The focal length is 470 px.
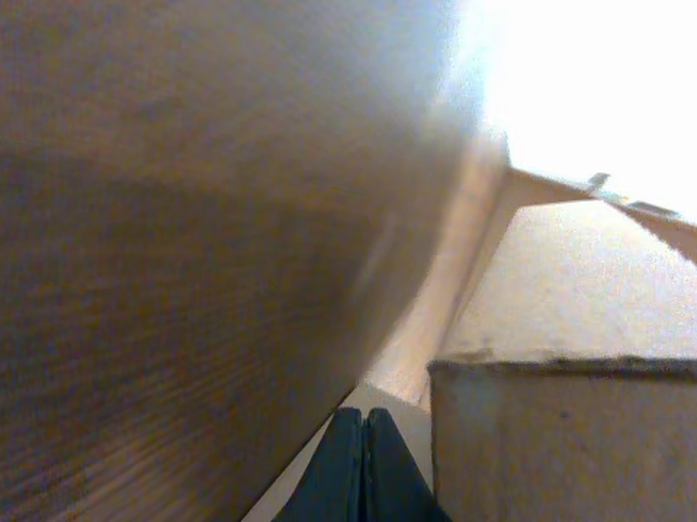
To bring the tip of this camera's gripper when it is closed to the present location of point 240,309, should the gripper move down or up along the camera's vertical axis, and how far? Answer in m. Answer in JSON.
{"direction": "up", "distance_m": 0.021}

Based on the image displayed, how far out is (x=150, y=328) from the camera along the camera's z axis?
95 millimetres

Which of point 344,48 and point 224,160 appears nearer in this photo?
point 224,160

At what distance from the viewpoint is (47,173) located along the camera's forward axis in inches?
2.55

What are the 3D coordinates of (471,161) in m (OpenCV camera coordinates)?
(0.101, -0.081, 0.382)

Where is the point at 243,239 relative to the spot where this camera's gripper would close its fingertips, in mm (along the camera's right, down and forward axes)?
(-28, -39, 19)

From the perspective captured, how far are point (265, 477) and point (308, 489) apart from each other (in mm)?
144

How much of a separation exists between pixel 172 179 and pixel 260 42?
0.107 ft

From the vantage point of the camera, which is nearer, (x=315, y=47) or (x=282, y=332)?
(x=315, y=47)

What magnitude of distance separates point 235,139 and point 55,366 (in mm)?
52

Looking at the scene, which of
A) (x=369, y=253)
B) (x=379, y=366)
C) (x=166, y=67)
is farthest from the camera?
(x=379, y=366)

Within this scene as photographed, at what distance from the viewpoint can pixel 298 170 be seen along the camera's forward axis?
0.126 metres

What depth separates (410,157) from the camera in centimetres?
21.8

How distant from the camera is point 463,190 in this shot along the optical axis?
401 mm

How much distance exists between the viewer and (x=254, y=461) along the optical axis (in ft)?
0.574

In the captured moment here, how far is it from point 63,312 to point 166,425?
4.8cm

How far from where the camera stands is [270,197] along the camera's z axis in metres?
0.118

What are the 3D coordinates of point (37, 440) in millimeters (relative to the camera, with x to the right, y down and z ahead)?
(-51, 30, 79)

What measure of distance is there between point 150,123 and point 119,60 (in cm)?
1.1

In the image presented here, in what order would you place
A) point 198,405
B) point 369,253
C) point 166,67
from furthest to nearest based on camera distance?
point 369,253 → point 198,405 → point 166,67

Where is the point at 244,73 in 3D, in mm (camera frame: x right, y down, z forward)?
(-20, -37, 93)

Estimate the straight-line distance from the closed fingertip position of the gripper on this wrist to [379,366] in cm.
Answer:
24.4

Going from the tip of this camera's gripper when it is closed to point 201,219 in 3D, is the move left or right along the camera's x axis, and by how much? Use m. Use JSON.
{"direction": "left", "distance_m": 0.033}

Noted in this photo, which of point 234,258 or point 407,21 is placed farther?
point 407,21

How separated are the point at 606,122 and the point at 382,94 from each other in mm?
446

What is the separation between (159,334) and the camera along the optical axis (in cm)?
9.8

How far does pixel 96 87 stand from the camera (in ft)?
0.219
